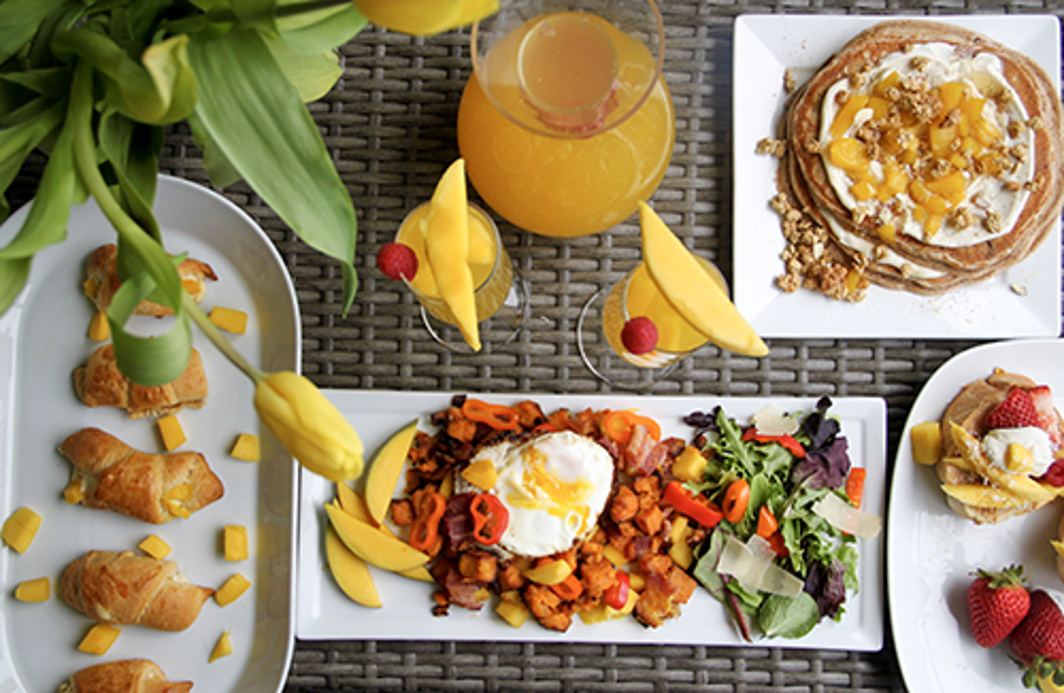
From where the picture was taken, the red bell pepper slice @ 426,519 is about 551 mm away.
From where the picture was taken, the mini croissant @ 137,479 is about 535 mm away.
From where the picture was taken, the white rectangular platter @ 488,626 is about 560 mm away.
